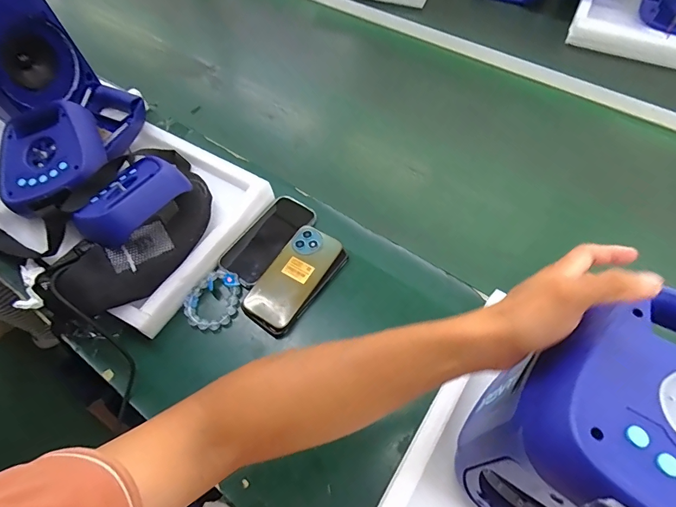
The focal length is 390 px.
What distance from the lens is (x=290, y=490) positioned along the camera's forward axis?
441mm

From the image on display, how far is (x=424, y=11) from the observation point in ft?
3.292

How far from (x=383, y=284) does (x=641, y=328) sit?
0.342m

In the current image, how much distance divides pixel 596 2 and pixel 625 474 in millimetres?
1082

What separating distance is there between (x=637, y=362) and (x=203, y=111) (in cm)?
82.3

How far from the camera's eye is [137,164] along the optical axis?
611 mm

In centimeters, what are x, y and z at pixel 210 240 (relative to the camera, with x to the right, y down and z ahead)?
(-18.4, -1.8, 56.0)

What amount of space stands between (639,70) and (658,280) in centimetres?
85.0

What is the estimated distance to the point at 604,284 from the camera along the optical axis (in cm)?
25.0

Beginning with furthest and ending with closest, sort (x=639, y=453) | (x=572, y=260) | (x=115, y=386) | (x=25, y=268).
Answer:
(x=25, y=268)
(x=115, y=386)
(x=572, y=260)
(x=639, y=453)

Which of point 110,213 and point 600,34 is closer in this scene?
point 110,213

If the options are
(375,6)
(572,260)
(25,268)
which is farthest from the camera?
(375,6)

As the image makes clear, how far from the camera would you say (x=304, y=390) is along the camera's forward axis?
0.298 m

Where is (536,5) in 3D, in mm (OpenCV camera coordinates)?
(532, -665, 1037)

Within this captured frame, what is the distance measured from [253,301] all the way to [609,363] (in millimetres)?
417

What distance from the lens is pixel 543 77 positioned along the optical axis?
821 millimetres

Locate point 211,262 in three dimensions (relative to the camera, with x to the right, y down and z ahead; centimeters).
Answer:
(-18.5, 1.4, 56.8)

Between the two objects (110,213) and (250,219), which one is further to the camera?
(250,219)

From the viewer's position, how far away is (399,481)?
410 mm

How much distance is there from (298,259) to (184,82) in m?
0.561

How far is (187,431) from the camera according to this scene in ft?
0.958

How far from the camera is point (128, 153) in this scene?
0.616m
